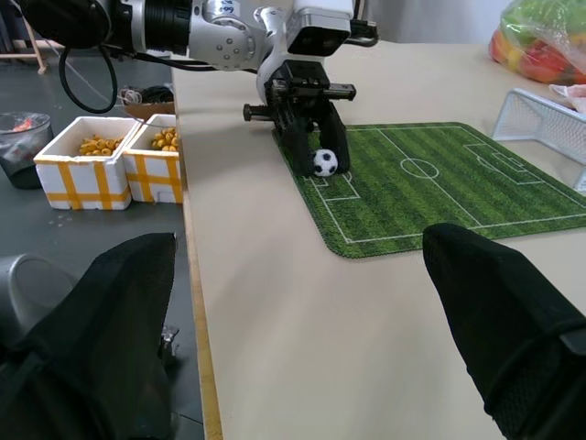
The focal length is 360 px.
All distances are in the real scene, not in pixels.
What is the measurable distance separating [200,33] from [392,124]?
0.218m

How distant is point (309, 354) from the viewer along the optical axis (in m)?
0.166

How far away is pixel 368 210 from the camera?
26.2cm

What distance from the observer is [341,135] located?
306 mm

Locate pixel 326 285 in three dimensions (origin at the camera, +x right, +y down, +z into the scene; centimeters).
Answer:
(2.1, 3.7, 20.2)

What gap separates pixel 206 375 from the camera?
0.518 feet

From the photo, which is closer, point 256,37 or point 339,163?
point 339,163

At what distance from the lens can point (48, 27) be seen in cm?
28.6

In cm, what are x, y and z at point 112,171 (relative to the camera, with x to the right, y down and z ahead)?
(-64.8, -17.3, 132.0)

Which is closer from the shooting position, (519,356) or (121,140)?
(519,356)

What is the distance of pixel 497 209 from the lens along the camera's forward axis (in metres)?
0.272

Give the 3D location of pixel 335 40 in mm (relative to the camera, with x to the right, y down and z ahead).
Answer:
(38, -143, 289)

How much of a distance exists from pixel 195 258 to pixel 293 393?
0.327ft

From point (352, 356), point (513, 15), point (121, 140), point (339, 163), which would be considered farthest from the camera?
point (121, 140)

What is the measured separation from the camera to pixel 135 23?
12.62 inches

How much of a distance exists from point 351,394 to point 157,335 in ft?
0.327

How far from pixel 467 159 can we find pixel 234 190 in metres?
0.222

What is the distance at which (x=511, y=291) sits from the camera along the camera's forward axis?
0.216 feet

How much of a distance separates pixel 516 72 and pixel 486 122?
305 millimetres

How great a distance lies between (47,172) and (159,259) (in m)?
1.496

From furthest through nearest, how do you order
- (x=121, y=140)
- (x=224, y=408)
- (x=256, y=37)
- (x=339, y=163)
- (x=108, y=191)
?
1. (x=121, y=140)
2. (x=108, y=191)
3. (x=256, y=37)
4. (x=339, y=163)
5. (x=224, y=408)

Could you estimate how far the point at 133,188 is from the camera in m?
1.440

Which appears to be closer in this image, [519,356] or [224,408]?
[519,356]
